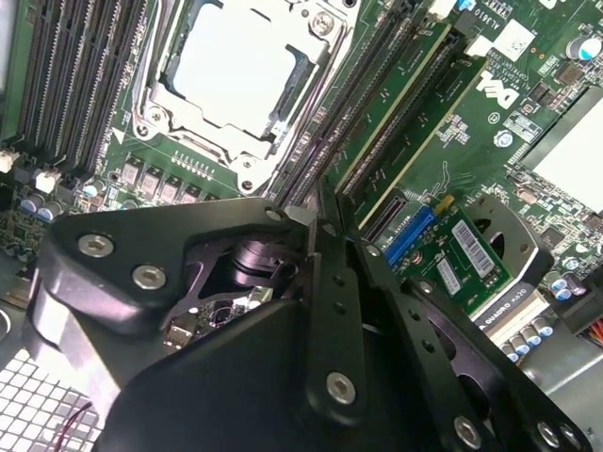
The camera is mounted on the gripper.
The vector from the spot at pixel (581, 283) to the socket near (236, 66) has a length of 212 millimetres.
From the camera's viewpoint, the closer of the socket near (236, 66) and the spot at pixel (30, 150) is the socket near (236, 66).
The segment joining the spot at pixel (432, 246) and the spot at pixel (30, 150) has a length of 198 millimetres.
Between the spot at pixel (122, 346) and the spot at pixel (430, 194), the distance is 161 millimetres.
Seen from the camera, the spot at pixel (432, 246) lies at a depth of 174 millimetres.
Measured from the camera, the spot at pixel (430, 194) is 189 millimetres away.
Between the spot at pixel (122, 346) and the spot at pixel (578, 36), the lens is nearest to the spot at pixel (122, 346).
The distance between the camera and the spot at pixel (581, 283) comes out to 203 millimetres.
